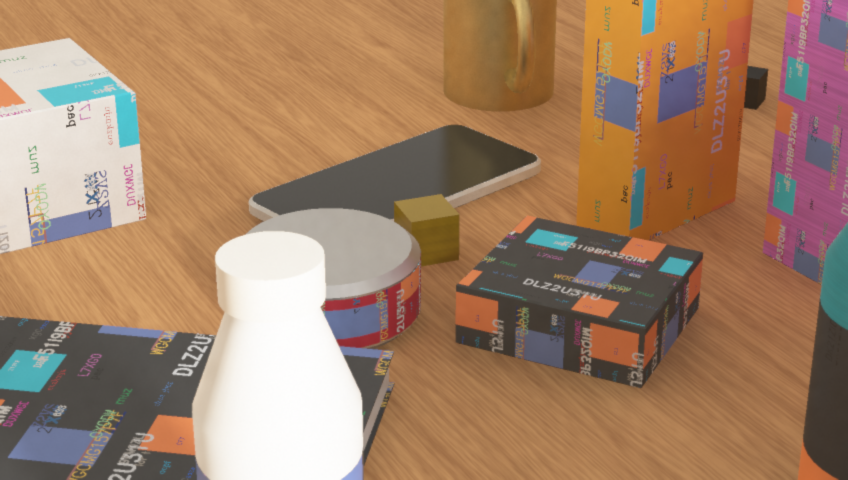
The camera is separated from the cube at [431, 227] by 77 cm.
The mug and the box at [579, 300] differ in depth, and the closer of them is the box.
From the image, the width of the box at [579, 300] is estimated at 10 cm.
